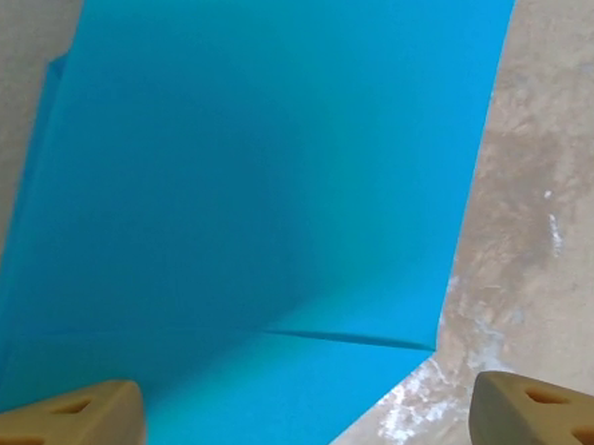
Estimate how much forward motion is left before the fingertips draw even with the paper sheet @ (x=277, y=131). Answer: about 32 millimeters
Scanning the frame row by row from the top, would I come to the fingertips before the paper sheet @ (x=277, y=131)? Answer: no
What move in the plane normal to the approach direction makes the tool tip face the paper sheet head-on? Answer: left 5 millimeters, then up 40 millimeters
